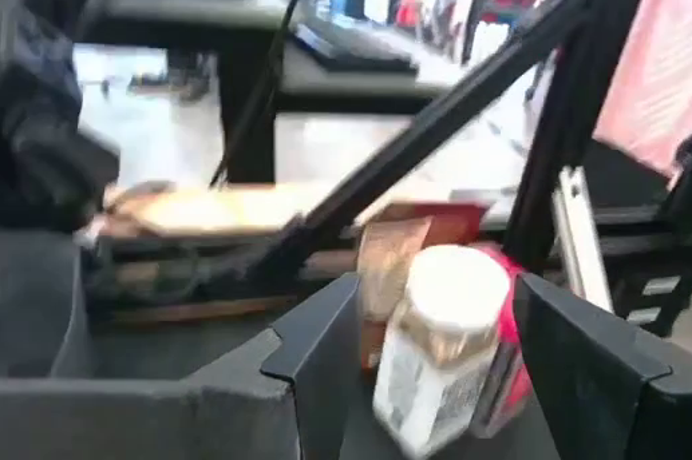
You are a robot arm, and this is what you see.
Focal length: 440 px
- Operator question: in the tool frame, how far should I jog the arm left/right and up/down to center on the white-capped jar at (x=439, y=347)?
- right: 0.8 cm / down: 6.2 cm
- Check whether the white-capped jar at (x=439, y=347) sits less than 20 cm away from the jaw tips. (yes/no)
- yes
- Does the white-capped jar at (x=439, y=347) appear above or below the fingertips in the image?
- below
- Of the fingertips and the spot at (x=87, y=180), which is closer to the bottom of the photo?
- the fingertips
